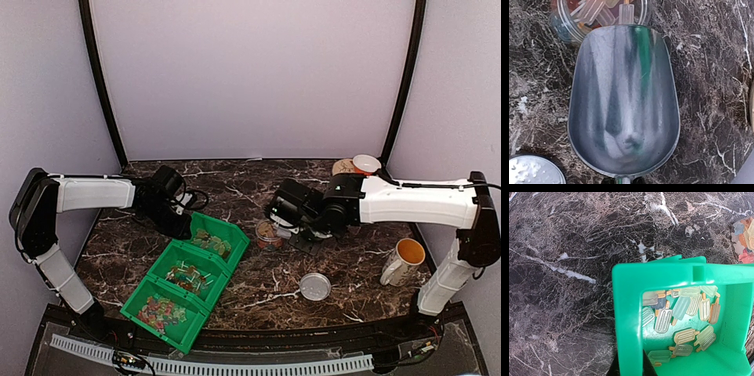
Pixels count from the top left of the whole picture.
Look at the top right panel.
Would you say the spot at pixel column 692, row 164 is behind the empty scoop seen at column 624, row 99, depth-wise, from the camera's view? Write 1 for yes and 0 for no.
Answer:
1
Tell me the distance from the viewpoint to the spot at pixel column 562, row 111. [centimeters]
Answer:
21.1 centimeters
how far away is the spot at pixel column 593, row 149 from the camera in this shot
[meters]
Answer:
0.091 meters
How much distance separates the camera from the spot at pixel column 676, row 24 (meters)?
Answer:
0.274 meters
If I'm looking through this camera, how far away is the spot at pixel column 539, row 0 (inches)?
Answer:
7.0 inches
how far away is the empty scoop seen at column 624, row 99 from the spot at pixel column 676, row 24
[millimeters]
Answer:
212 millimeters
